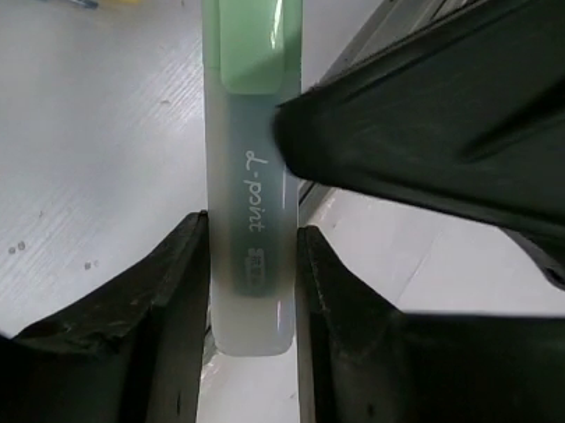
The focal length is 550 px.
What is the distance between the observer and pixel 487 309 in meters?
0.620

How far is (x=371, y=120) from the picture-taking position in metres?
0.100

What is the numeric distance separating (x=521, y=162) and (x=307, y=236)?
0.160 ft

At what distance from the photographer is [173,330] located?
3.73 inches

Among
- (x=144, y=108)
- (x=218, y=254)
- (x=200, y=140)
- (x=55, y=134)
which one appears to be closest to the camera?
(x=218, y=254)

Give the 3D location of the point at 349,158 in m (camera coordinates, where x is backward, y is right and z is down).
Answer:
(-0.101, 0.012, -0.010)

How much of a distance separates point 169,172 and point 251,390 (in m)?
0.177

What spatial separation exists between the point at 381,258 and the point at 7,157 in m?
0.310

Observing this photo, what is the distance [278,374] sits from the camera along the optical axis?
423 millimetres

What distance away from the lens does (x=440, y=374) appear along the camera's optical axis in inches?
1.30

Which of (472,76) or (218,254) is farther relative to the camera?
(218,254)

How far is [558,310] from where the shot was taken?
748 mm

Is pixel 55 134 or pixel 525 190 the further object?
pixel 55 134

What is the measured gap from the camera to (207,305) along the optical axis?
0.448 feet

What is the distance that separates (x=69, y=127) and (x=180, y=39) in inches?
3.31

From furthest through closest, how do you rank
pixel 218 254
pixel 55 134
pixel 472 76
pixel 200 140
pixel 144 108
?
pixel 200 140 > pixel 144 108 > pixel 55 134 > pixel 218 254 > pixel 472 76

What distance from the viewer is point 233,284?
144mm

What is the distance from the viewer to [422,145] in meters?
0.102

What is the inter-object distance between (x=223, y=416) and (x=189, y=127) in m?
0.207

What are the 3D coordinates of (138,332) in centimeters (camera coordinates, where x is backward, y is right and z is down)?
(-7.4, -1.9, 1.6)

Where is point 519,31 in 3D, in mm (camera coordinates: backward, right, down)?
(-98, 43, -33)

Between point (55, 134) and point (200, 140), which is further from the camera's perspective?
point (200, 140)

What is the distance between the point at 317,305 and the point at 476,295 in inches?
21.78
